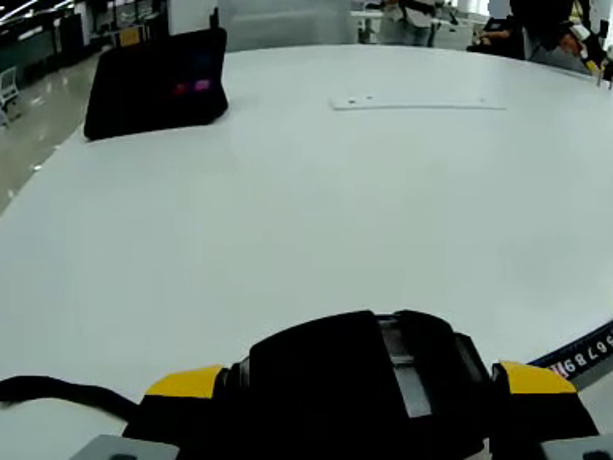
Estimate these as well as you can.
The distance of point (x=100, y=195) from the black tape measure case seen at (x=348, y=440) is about 33.4 cm.
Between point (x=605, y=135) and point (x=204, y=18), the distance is 489.3 cm.
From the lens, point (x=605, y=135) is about 40.5 cm away.
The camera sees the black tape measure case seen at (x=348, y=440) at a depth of 6.8 cm.
